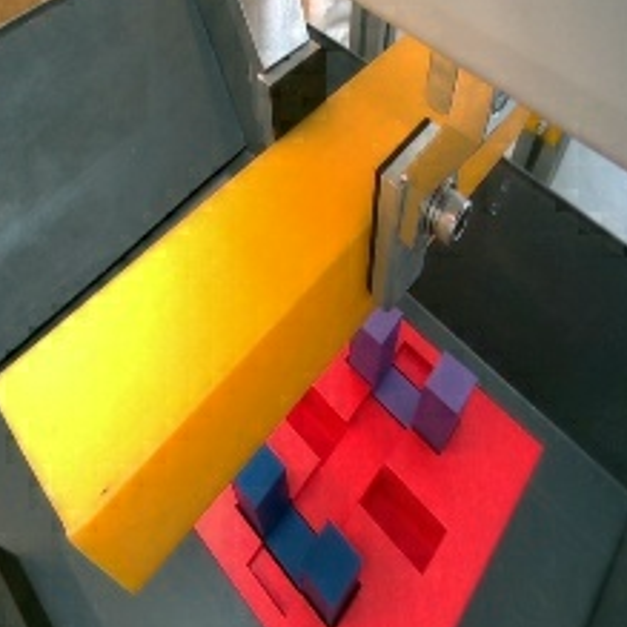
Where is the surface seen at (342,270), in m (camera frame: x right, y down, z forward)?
(0.008, -0.009, 0.128)

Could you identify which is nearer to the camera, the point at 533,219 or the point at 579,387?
the point at 533,219

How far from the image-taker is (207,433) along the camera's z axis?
10.9 cm

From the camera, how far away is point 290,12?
0.14 meters

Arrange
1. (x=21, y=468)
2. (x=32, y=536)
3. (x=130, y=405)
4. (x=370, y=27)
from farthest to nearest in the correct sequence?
(x=370, y=27) > (x=21, y=468) > (x=32, y=536) > (x=130, y=405)

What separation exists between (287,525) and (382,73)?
27.6 centimetres

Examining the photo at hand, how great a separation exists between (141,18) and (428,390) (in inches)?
18.38

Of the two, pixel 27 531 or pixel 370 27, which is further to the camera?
pixel 370 27

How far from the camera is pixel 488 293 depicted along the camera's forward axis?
426 mm

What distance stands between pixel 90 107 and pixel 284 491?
0.40 meters

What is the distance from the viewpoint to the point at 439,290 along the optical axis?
1.543 ft

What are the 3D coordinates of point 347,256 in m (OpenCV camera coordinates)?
(0.010, -0.012, 0.127)

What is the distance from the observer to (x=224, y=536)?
1.123 ft

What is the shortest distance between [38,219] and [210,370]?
1.556ft

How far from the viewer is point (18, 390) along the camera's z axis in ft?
0.33

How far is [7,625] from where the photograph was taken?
1.171ft

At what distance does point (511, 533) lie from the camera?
393 millimetres

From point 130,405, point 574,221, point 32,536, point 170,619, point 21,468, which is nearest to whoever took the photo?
point 130,405

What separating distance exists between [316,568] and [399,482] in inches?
4.31

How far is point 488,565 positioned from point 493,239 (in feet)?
0.71

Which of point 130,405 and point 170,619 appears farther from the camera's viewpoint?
point 170,619

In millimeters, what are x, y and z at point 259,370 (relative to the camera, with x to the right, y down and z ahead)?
(-14, 11, 116)

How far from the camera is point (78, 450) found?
9.4cm
